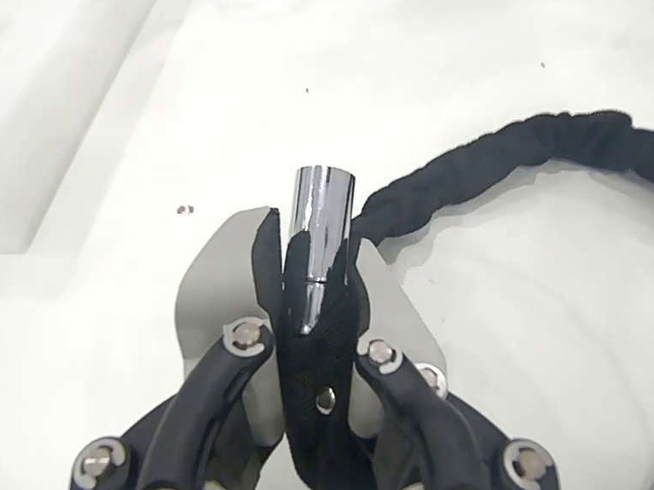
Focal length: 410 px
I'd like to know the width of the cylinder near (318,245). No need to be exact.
2 centimetres
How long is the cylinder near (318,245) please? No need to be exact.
5 centimetres
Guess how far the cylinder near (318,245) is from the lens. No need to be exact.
12 centimetres
